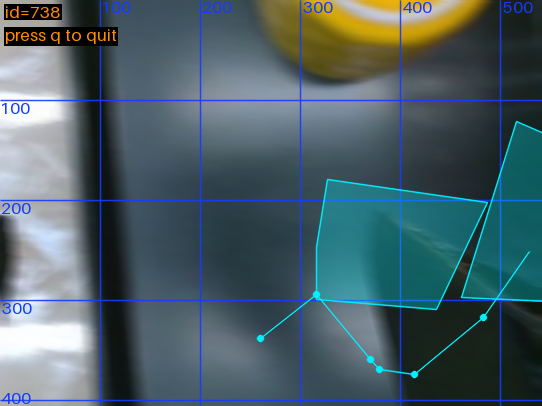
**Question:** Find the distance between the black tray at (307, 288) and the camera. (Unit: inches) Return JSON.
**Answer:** {"answer_in": 12.1}

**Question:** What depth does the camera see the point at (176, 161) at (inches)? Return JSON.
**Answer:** {"answer_in": 11.7}

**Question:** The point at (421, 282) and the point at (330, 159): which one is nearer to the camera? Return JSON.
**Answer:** {"answer": "point at (421, 282)"}

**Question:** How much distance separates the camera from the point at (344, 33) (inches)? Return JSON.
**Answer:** {"answer_in": 8.5}

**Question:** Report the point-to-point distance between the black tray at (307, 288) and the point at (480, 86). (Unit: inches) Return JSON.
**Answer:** {"answer_in": 5.0}

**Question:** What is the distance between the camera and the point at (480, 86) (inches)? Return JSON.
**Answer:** {"answer_in": 12.0}

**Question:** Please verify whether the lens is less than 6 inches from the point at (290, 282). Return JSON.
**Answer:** {"answer": false}

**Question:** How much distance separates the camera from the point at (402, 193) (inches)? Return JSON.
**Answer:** {"answer_in": 12.0}

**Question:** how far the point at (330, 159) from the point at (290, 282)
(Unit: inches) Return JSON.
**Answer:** {"answer_in": 2.5}

